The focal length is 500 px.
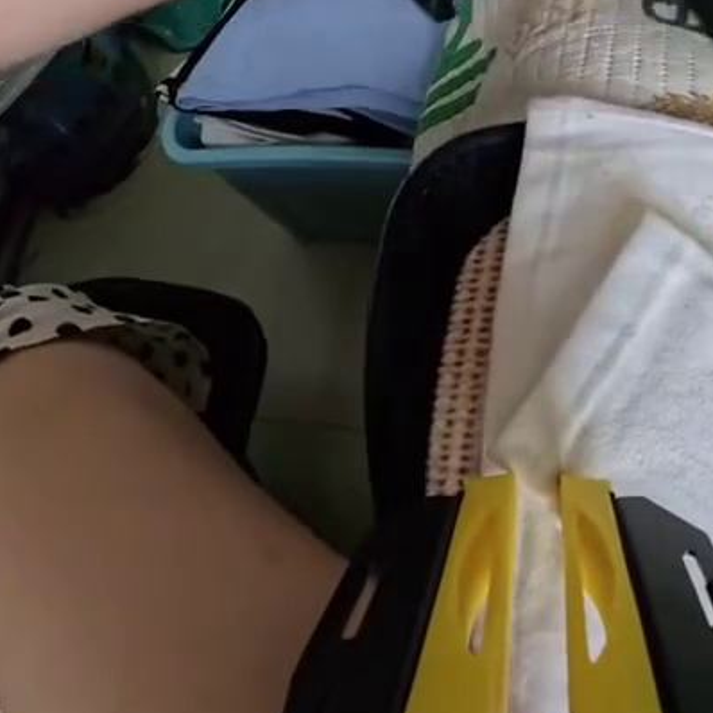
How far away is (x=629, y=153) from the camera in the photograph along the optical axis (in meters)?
0.235

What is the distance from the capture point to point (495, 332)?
0.228 metres

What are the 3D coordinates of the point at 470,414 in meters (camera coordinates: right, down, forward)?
(0.051, 0.025, 0.226)

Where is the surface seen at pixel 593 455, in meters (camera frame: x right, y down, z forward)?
(0.096, 0.038, 0.190)

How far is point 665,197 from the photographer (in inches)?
8.79

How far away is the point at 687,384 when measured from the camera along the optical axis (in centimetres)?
19.0

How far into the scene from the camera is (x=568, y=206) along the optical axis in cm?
23.5

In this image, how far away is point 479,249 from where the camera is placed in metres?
0.256

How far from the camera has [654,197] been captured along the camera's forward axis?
0.224 metres

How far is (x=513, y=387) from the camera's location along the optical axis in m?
0.217

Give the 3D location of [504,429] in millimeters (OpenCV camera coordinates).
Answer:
(62, 30, 210)

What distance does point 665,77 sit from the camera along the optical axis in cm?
25.8
